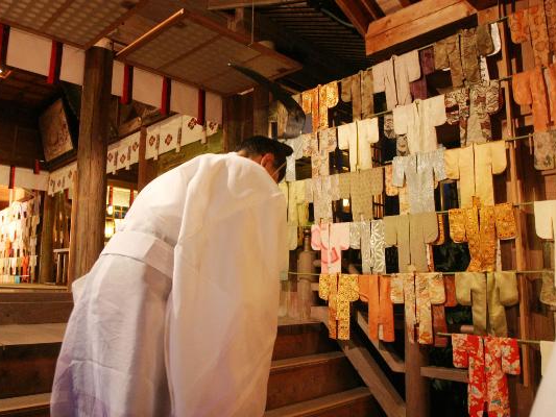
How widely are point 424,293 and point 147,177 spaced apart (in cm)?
748

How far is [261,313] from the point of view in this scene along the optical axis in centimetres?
169

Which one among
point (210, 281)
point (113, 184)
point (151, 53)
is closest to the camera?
point (210, 281)

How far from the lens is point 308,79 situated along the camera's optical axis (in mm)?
8333

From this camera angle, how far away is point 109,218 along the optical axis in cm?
1216

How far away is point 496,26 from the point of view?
466 centimetres

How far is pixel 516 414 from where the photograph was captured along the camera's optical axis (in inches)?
165

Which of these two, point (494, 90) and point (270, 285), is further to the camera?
point (494, 90)

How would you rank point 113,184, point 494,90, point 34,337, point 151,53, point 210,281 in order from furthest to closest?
1. point 113,184
2. point 151,53
3. point 494,90
4. point 34,337
5. point 210,281

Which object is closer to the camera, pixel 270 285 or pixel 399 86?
pixel 270 285

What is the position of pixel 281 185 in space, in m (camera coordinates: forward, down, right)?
(6.36, -0.34, 0.04)

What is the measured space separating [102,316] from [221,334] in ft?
1.48

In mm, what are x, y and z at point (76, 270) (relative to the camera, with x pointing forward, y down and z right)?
(6545, 933, -3027)

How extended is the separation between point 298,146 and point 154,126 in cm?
420

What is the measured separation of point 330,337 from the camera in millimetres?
5659

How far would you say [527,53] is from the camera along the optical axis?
15.1 feet

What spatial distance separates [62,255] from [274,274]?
12.5 metres

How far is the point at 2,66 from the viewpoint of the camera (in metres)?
5.84

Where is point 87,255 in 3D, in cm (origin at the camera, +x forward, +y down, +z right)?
(652, 71, -286)

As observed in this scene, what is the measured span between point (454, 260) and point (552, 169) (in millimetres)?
2145

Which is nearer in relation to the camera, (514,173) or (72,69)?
(514,173)

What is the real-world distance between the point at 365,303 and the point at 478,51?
10.6 feet

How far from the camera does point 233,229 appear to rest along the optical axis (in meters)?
1.74
